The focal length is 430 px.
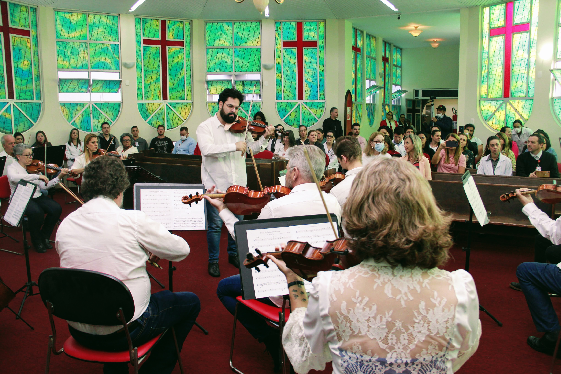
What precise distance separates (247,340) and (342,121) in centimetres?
829

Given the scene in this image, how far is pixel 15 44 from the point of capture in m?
7.81

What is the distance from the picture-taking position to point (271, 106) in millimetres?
10297

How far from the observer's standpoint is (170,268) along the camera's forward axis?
114 inches

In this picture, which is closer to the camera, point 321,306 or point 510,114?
point 321,306

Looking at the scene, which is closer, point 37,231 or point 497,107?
point 37,231

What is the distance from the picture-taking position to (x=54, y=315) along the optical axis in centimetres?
179

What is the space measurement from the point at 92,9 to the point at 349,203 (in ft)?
30.3

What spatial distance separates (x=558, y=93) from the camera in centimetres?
802

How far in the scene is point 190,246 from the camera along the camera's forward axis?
475 cm

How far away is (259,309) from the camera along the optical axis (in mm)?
2137

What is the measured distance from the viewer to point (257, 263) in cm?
164

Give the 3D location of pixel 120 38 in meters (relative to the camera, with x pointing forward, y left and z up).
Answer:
(9.13, 3.42, 3.18)

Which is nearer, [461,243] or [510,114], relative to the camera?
[461,243]

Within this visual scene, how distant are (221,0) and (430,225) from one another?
847 centimetres

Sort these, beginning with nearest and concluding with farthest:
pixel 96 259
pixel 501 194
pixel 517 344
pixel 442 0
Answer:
1. pixel 96 259
2. pixel 517 344
3. pixel 501 194
4. pixel 442 0

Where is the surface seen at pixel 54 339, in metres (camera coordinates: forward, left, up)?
(1.92, 1.02, -0.69)

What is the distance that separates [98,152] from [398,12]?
7.23m

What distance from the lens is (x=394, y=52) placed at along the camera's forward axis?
14.9 metres

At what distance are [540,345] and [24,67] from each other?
8946 millimetres

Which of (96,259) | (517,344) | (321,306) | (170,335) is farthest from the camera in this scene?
(517,344)

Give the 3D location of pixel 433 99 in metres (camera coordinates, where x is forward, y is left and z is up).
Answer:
(11.32, -4.04, 2.32)

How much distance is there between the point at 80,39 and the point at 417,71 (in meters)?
11.5
